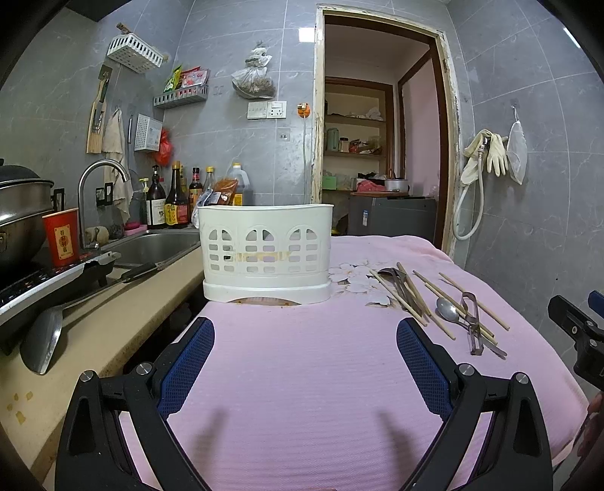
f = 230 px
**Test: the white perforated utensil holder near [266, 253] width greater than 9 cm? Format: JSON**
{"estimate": true}

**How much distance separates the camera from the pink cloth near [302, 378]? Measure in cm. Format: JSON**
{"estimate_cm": 17.1}

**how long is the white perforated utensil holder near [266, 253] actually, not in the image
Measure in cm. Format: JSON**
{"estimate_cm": 17.6}

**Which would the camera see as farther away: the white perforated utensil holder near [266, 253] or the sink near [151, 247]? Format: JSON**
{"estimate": "sink"}

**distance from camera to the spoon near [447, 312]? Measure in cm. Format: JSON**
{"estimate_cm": 25.9}

